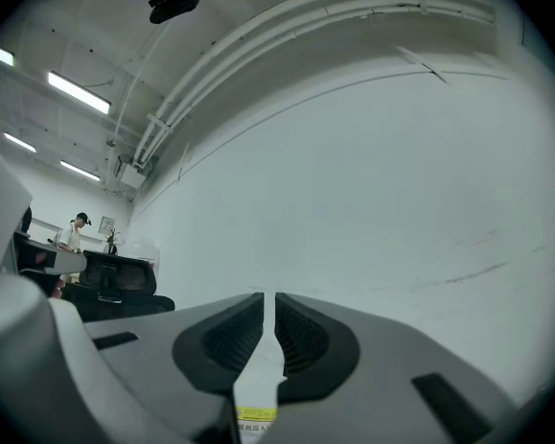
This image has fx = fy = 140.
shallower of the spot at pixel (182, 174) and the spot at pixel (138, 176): the spot at pixel (182, 174)
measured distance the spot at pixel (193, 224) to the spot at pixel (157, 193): 1.8 m
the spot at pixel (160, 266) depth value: 1.2 m
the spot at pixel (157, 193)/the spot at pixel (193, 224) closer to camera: the spot at pixel (193, 224)
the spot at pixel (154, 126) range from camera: 1.4 m
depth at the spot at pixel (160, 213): 1.6 m
